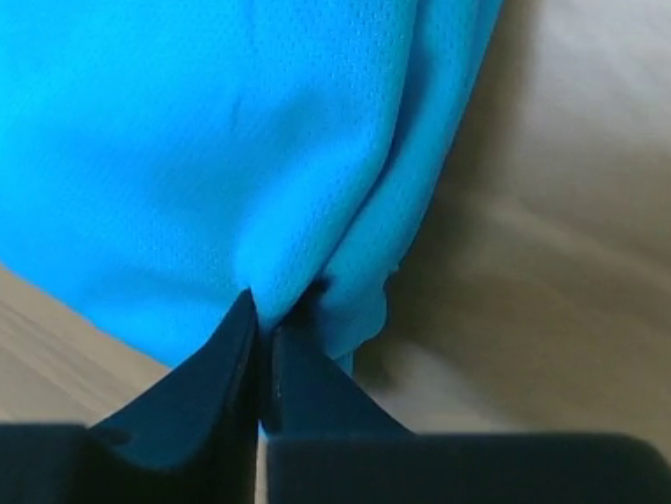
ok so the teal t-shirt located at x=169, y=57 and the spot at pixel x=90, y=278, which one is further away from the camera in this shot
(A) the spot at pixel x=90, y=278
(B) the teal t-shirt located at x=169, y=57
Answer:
A
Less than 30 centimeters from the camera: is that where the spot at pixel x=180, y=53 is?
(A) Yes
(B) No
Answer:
A
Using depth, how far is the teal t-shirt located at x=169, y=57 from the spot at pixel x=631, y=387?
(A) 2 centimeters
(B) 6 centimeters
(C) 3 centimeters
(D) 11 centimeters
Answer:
D
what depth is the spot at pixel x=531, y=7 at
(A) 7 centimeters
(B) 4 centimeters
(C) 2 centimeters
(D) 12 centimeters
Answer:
D
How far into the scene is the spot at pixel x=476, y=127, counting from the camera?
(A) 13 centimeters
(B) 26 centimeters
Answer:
A
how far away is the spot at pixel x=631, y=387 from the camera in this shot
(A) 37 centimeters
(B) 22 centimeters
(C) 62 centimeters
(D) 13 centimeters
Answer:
D
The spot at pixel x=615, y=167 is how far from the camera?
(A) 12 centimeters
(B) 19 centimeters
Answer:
A
